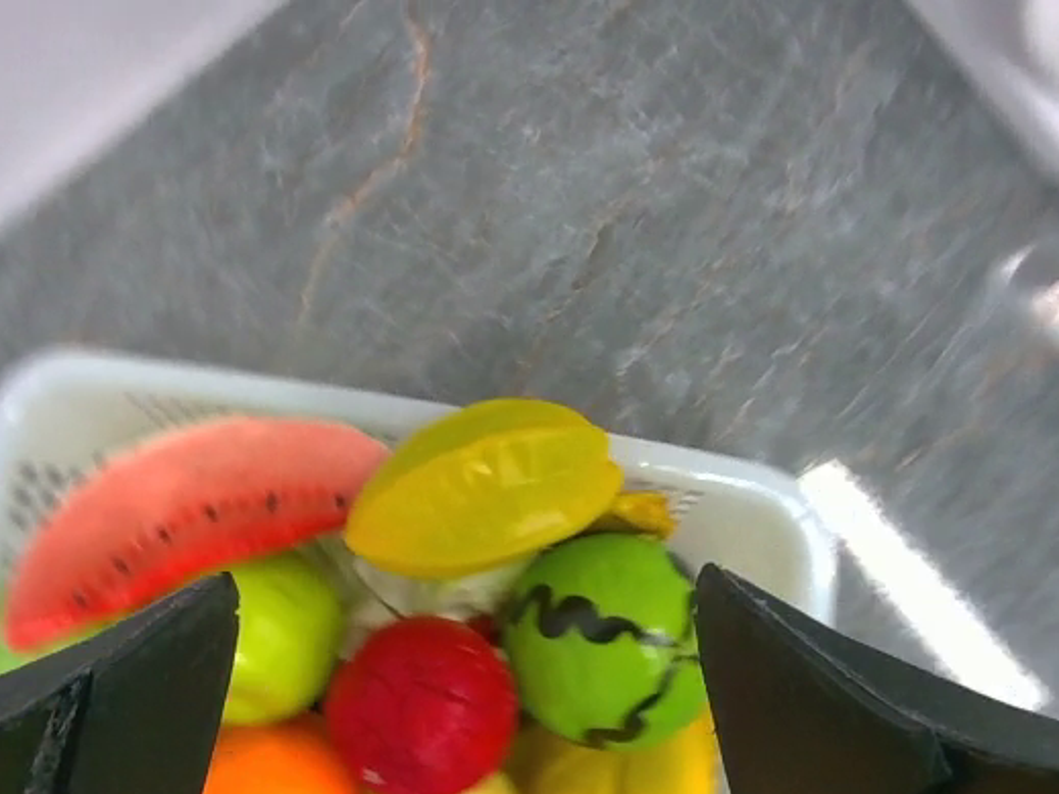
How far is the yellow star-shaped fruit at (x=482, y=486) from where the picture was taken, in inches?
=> 10.3 inches
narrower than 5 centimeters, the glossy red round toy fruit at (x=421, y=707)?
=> no
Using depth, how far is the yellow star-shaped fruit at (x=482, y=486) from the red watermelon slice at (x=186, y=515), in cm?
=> 11.3 centimeters
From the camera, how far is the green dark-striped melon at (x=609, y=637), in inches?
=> 10.8 inches
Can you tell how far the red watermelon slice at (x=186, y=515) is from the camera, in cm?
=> 29.2 centimeters
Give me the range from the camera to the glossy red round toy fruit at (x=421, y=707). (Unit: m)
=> 0.266 meters
